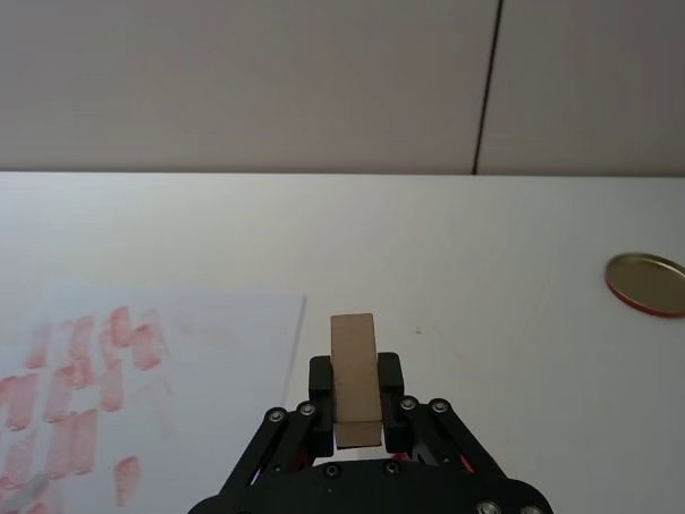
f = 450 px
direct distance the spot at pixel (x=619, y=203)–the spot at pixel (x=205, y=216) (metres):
0.40
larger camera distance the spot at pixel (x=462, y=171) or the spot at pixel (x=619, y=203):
spot at pixel (x=462, y=171)
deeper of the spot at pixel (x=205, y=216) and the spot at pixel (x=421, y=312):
spot at pixel (x=205, y=216)
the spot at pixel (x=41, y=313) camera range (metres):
0.35
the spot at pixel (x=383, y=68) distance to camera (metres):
0.42
